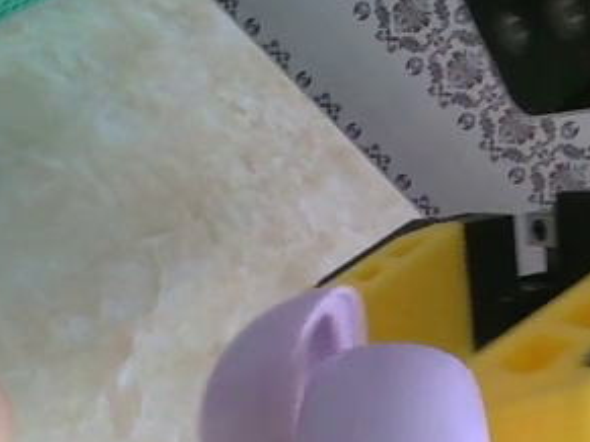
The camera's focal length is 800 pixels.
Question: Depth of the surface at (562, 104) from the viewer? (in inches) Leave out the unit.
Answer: 6.7

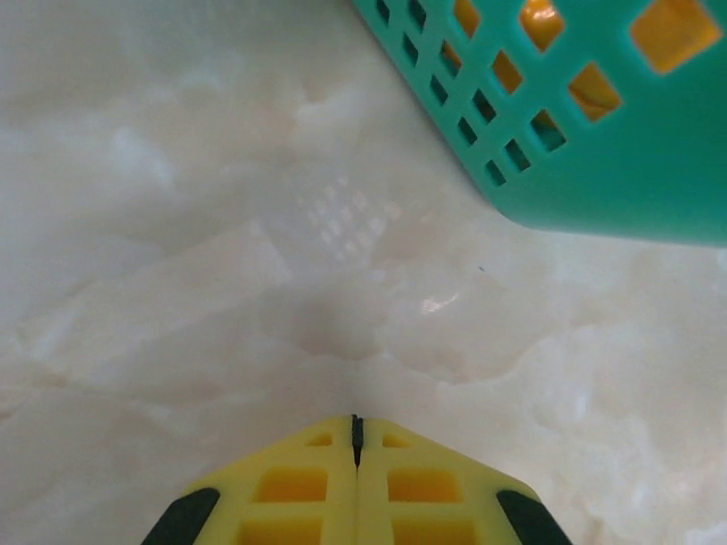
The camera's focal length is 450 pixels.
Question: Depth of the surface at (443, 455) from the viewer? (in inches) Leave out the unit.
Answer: 3.0

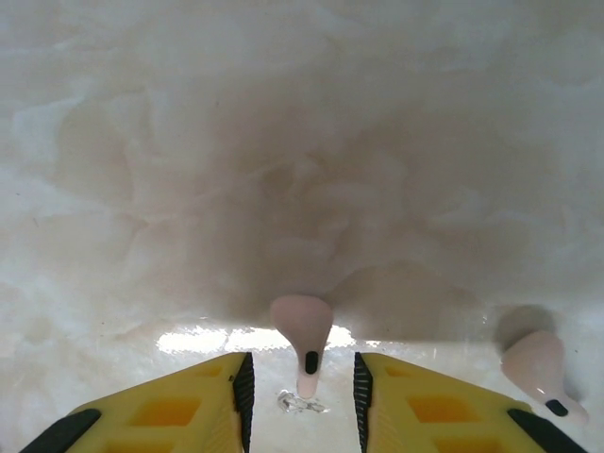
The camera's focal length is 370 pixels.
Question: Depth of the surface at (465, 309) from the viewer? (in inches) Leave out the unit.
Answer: 3.9

